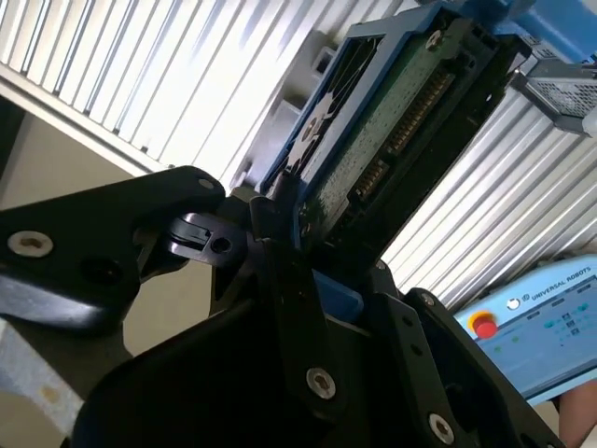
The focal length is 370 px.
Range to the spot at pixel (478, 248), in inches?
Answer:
About 20.1 inches.
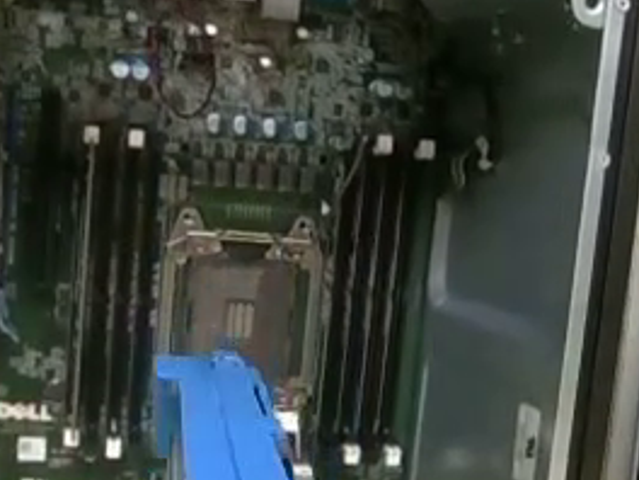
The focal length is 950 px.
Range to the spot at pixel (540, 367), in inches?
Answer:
About 14.5 inches.
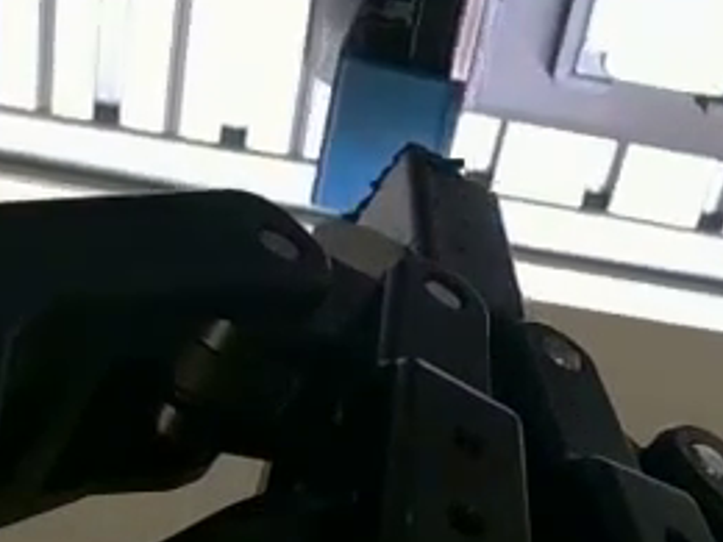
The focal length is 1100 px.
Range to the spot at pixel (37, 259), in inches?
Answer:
About 3.5 inches.
